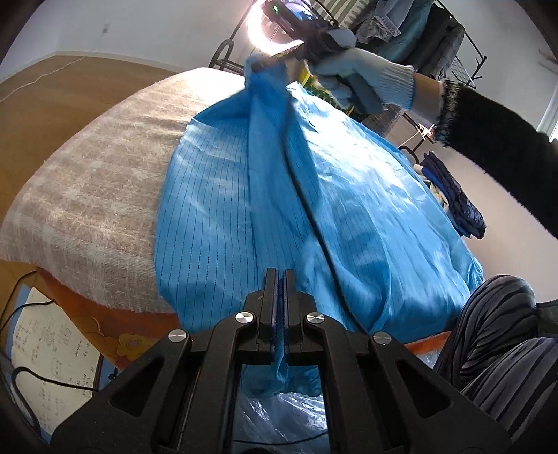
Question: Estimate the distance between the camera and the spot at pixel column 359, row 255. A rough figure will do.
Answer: About 17 cm.

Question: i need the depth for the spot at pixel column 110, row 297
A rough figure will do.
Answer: About 10 cm.

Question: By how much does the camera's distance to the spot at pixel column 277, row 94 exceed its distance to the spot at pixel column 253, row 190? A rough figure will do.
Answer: About 5 cm.

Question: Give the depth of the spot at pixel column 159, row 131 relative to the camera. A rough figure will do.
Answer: About 19 cm.

